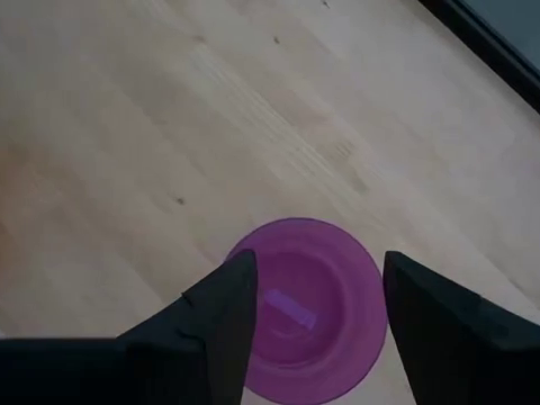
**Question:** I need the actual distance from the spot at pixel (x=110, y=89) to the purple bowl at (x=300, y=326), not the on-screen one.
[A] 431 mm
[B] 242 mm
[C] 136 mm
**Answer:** [B] 242 mm

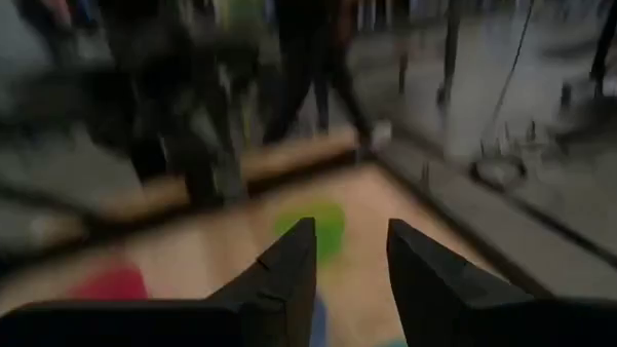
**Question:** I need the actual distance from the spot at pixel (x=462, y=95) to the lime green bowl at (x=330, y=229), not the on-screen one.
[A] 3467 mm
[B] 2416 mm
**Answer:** [B] 2416 mm

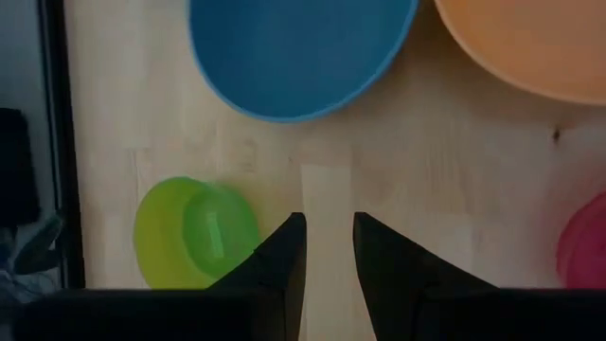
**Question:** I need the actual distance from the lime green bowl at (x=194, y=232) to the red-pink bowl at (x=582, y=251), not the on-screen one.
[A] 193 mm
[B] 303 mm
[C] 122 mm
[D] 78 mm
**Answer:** [B] 303 mm

